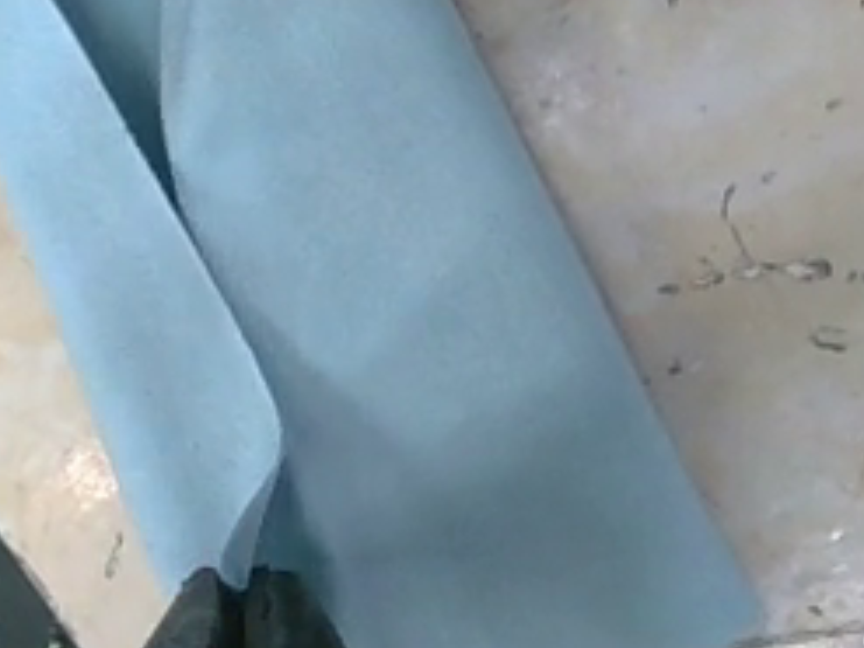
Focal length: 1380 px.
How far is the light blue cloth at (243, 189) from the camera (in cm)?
15.7
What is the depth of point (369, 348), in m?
0.152
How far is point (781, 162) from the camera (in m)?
0.144
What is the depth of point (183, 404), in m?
0.158
